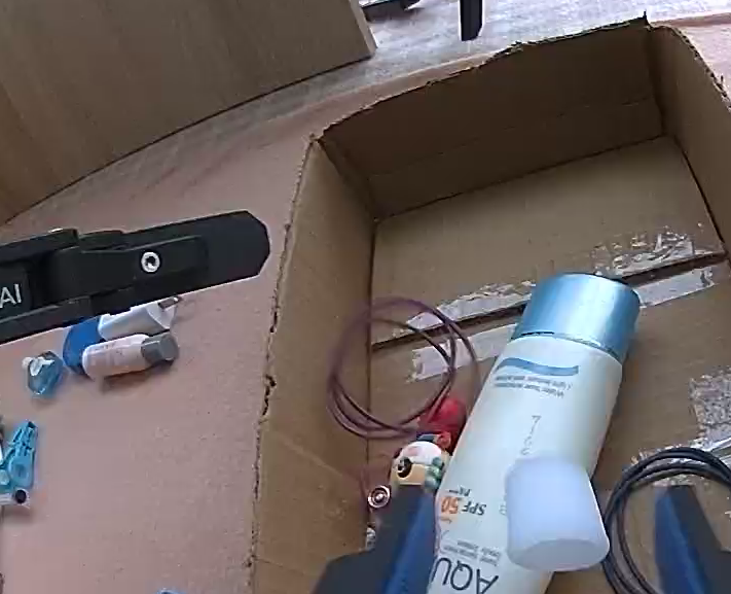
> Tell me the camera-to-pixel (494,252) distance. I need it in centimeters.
27.0 cm
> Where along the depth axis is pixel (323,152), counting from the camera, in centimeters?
28.8 cm
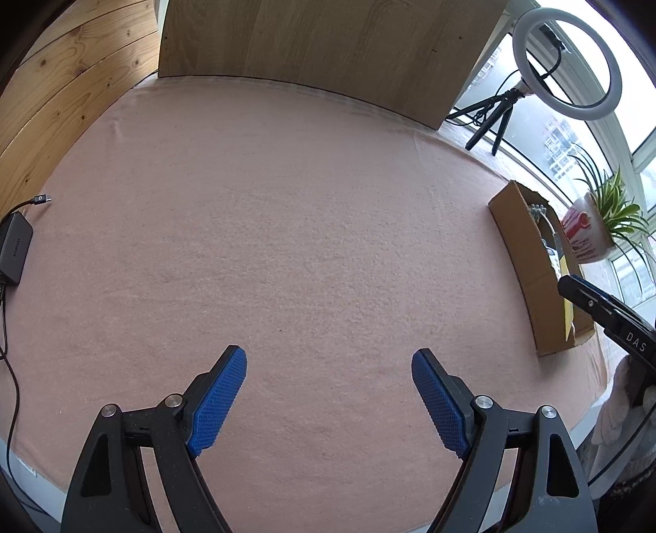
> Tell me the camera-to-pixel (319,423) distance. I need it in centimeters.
15.0 cm
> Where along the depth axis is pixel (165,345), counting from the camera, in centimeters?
14.0 cm
